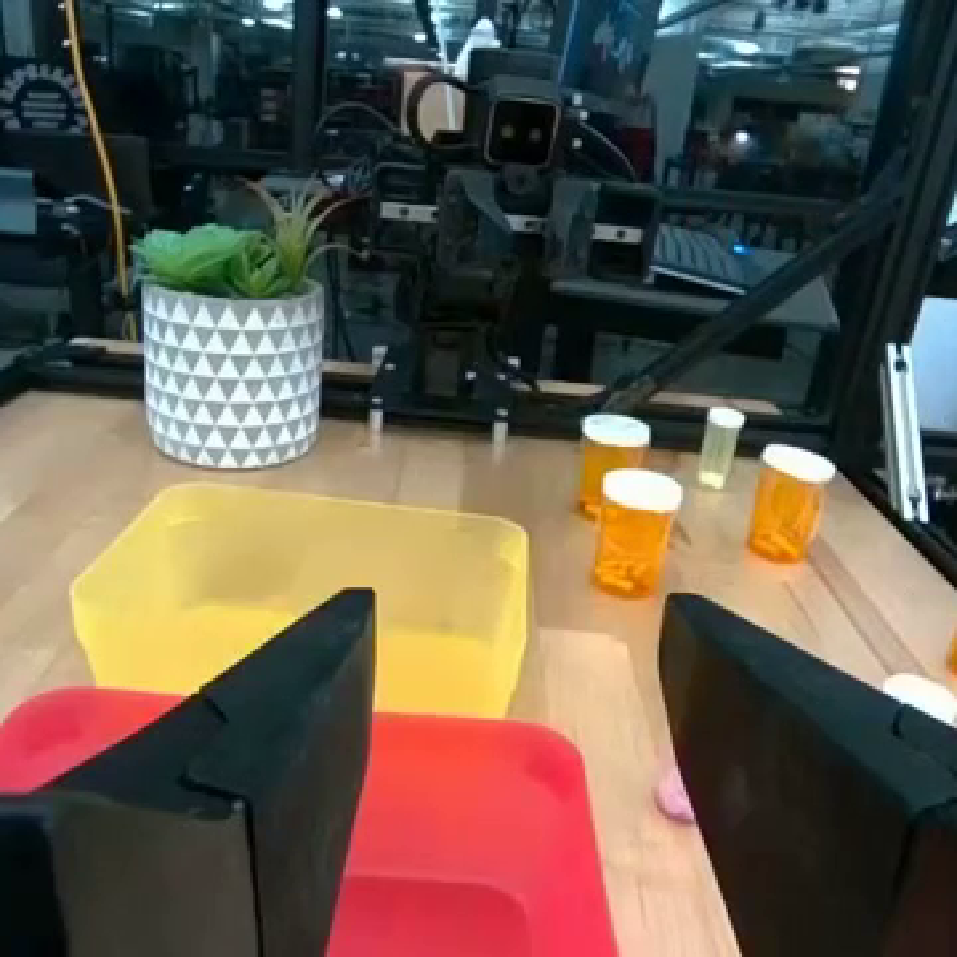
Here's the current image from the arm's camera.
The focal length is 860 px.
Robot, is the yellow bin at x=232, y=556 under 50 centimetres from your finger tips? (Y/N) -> Y
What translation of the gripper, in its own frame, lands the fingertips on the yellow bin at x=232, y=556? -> left: 12.2 centimetres, down: 13.3 centimetres, forward: 31.5 centimetres
